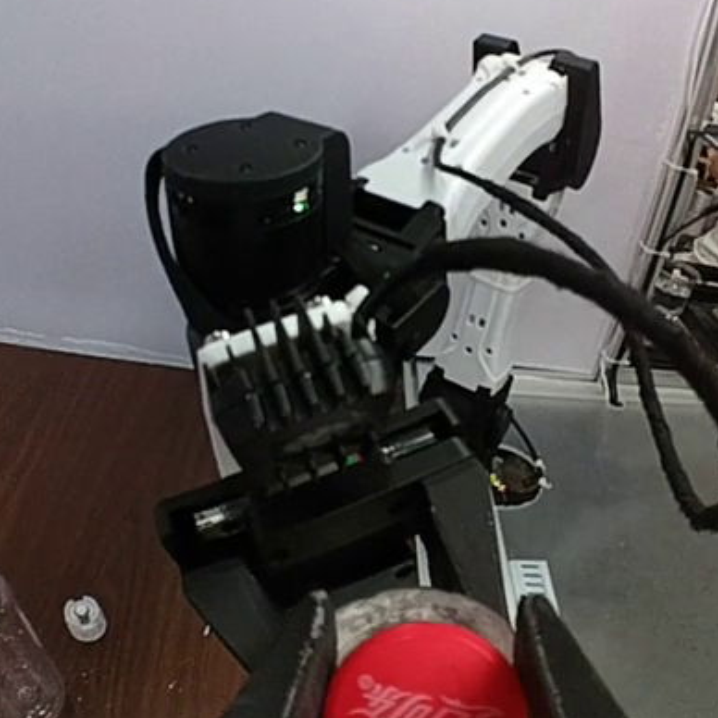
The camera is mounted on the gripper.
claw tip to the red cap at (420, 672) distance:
0.015m.
